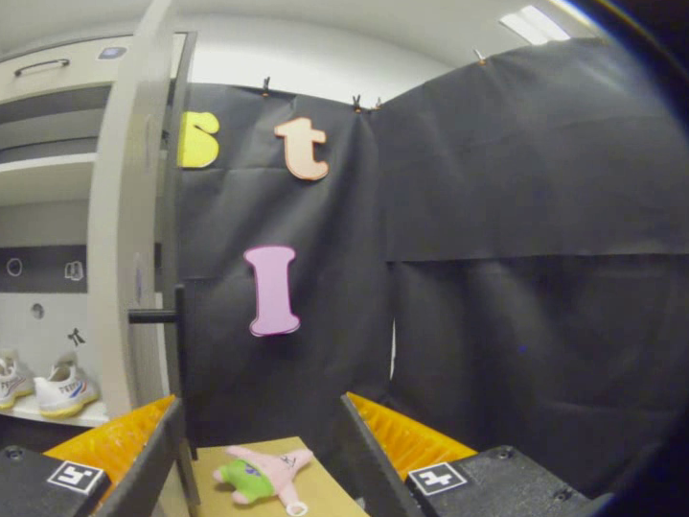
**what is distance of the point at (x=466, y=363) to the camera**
The camera is 0.840m from the point at (x=466, y=363).

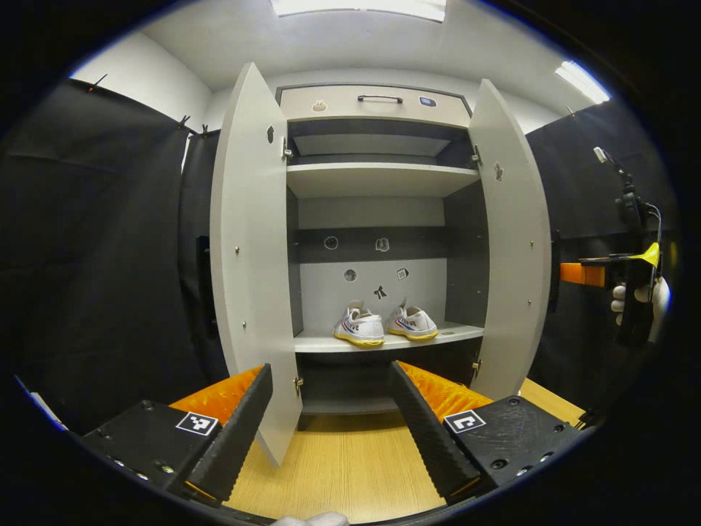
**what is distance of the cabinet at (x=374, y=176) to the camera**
The camera is 0.518m from the cabinet at (x=374, y=176).

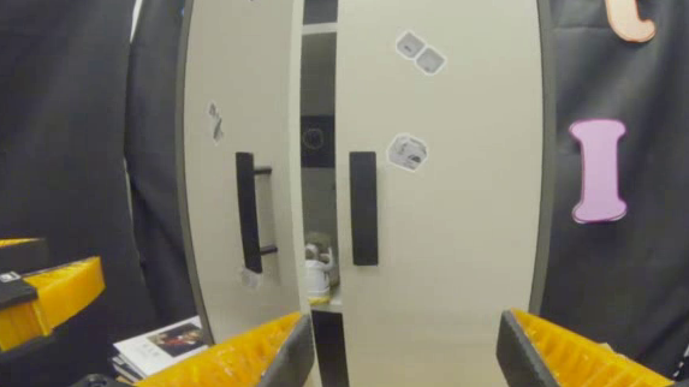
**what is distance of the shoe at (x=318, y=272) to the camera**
The camera is 0.557m from the shoe at (x=318, y=272).

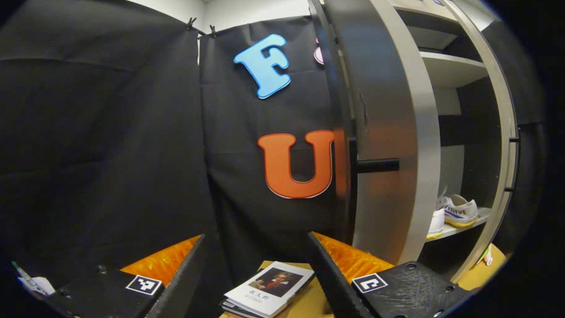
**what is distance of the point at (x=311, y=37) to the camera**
The camera is 0.772m from the point at (x=311, y=37).

